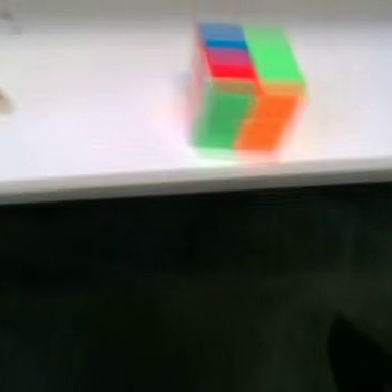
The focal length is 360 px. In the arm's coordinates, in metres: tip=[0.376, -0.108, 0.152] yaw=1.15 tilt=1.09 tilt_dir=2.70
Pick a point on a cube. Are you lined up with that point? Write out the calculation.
Cube: pixel (245, 88)
Where the gripper would land if it went straight down: (146, 380)
Gap right in the picture ≈ 0.042 m
Gap up in the picture ≈ 0.121 m
Picture right, in the arm's axes = (cos(yaw), sin(yaw)) = (cos(1.15), sin(1.15)) = (0.408, 0.913)
Picture up, in the arm's axes = (-sin(yaw), cos(yaw)) = (-0.913, 0.408)
Move = gap right · picture right + gap up · picture up = 0.042 · (0.408, 0.913) + 0.121 · (-0.913, 0.408) = (-0.093, 0.088) m
New position = tip + move = (0.376, -0.108) + (-0.093, 0.088) = (0.283, -0.020) m
Length of the move = √((-0.093)² + 0.088²) = 0.128 m
Lined up (within 0.02 m)? 0.128 ≥ 0.02, so no
